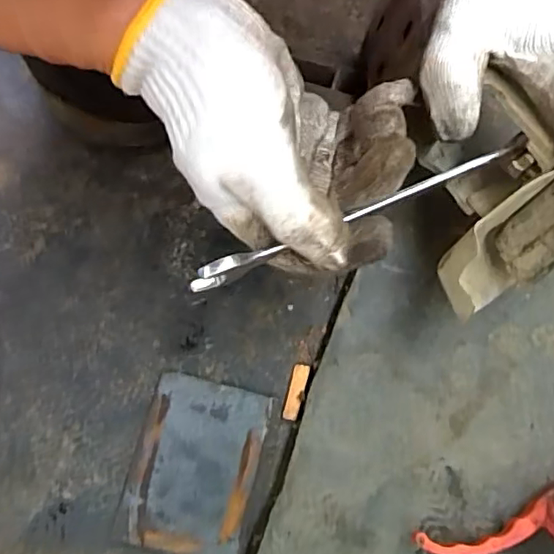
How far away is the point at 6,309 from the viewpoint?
376mm

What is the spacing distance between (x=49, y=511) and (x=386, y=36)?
0.366 meters

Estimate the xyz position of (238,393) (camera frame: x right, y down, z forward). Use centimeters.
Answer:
(-2.3, 7.1, 35.3)

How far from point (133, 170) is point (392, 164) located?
0.209m

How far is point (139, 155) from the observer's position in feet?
1.345

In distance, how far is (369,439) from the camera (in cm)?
33.5

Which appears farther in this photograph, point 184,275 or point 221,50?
point 184,275

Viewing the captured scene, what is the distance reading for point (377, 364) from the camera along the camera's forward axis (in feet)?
1.143

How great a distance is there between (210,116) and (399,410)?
8.00 inches

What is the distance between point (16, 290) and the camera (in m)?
0.380

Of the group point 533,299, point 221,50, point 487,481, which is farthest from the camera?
point 533,299

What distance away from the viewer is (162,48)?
9.55 inches

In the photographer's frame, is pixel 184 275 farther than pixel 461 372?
Yes

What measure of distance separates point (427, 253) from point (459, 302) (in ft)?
0.266

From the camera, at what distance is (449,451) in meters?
0.333

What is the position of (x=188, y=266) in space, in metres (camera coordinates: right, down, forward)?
(-0.059, -0.007, 0.387)

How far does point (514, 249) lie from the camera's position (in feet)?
1.013

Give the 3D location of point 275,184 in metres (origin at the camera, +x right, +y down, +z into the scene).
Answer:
(-0.001, -0.040, 0.251)

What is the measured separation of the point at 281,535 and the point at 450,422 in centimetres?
11.6

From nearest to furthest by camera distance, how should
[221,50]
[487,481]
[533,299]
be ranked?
[221,50]
[487,481]
[533,299]

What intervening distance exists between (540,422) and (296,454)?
14.3 cm

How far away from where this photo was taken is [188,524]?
32.9 cm
